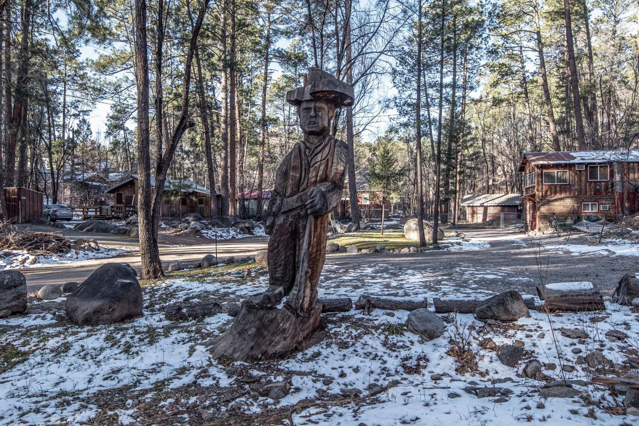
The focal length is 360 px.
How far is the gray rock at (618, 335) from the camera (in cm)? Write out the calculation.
Endpoints: (607, 331), (626, 337)
True size: about 25.7 cm
Size in the image = sqrt((626 - 607)^2 + (337 - 331)^2) = 20 px
Distance from the camera = focal length * true size / size in the image = 360 * 25.7 / 20 = 462.6 cm
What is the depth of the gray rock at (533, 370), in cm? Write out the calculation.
Endpoints: (532, 360), (532, 378)
True size: about 20.9 cm
Size in the image = 378 - 360 = 18 px
Distance from the camera = focal length * true size / size in the image = 360 * 20.9 / 18 = 418.0 cm
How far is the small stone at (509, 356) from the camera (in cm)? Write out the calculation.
Endpoints: (497, 355), (522, 355)
True size: about 29.6 cm
Size in the image = 522 - 497 = 25 px
Distance from the camera = focal length * true size / size in the image = 360 * 29.6 / 25 = 426.2 cm
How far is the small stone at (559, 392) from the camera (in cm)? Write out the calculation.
Endpoints: (539, 392), (580, 392)
True size: about 37.5 cm
Size in the image = 580 - 539 = 41 px
Distance from the camera = focal length * true size / size in the image = 360 * 37.5 / 41 = 329.3 cm
